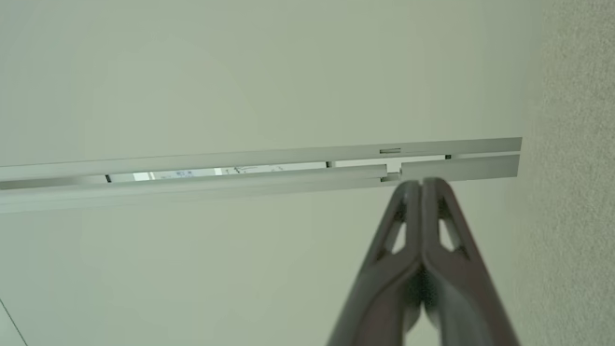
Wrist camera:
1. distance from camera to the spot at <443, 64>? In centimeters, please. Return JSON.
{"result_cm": 67.0}
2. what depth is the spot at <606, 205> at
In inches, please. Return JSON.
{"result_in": 8.9}
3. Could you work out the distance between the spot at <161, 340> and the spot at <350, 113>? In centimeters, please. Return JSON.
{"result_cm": 59.2}
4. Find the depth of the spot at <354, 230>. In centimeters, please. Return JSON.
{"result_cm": 82.2}
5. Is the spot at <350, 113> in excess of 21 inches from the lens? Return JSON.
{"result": true}
